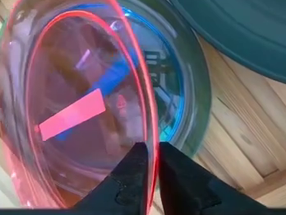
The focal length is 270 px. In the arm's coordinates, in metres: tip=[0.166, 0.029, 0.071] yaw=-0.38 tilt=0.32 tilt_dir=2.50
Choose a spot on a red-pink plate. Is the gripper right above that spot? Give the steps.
Red-pink plate: pixel (74, 113)
Spot straight below the gripper: (175, 115)
Offset right in the image: about -0.060 m
Offset up in the image: about -0.001 m
Image right, in the arm's axes = (cos(yaw), sin(yaw)) = (cos(-0.38), sin(-0.38)) = (0.929, -0.371)
Image up, in the arm's axes = (-sin(yaw), cos(yaw)) = (0.371, 0.929)
Move = offset right * image right + offset up * image up = -0.060 * (0.929, -0.371) + (-0.001) * (0.371, 0.929) = (-0.056, 0.021) m
Target = tip + move = (0.166, 0.029) + (-0.056, 0.021) = (0.110, 0.050) m
Length of the move = sqrt((-0.056)^2 + 0.021^2) = 0.060 m
Lined up (within 0.02 m)? 0.060 >= 0.02, so no
